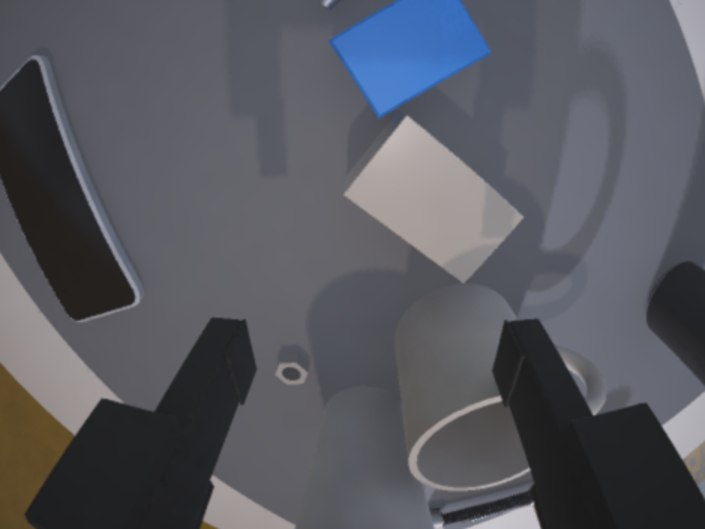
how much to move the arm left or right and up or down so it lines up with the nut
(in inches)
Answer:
left by 1.7, then down by 2.9
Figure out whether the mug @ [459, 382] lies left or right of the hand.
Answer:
right
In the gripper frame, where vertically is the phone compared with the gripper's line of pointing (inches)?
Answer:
up by 1.2
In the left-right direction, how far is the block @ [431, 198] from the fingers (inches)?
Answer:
right by 0.8
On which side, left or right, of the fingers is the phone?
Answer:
left
